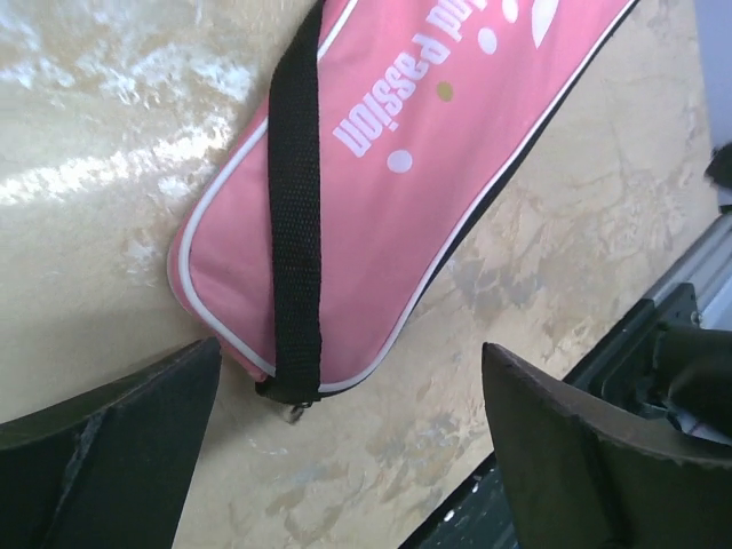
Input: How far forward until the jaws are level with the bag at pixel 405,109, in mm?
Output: 96
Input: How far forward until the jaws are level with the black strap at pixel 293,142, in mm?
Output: 64
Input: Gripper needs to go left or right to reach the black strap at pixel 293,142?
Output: left
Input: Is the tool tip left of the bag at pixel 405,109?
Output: Yes.
